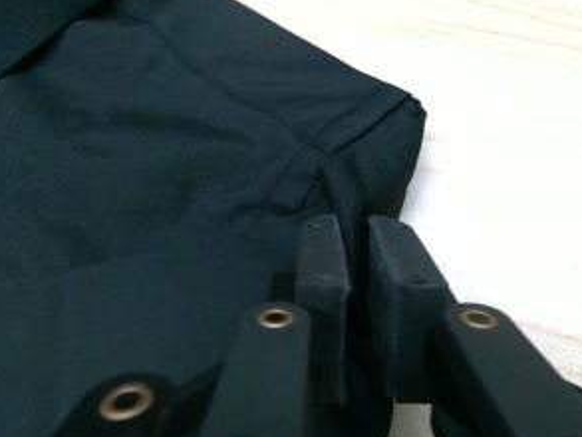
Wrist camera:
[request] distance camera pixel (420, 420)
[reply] Approximately 0.080 m
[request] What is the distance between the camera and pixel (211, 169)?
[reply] Approximately 0.116 m
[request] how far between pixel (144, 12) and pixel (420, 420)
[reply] Approximately 0.163 m
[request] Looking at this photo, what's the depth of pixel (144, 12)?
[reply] Approximately 0.164 m
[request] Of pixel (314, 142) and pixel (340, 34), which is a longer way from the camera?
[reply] Pixel (340, 34)
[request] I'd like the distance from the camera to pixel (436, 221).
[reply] Approximately 0.119 m
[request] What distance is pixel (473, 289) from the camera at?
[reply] Approximately 0.110 m
